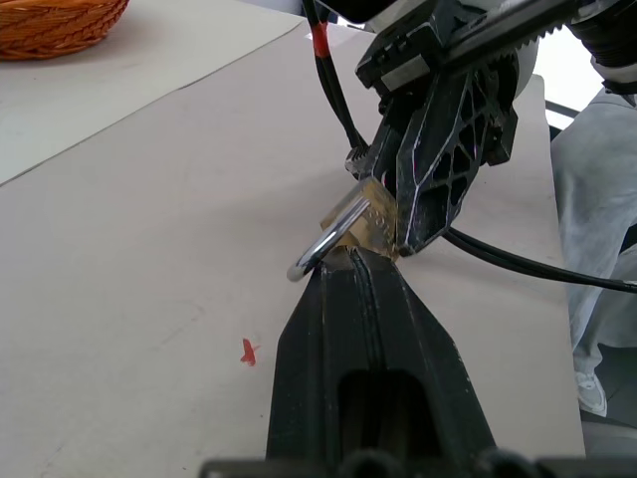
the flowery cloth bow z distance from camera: flowery cloth bow not found
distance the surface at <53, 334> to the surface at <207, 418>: 8.8 cm
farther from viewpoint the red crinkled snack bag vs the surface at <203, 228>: not found
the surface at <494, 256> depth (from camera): 26.3 cm
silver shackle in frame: yes
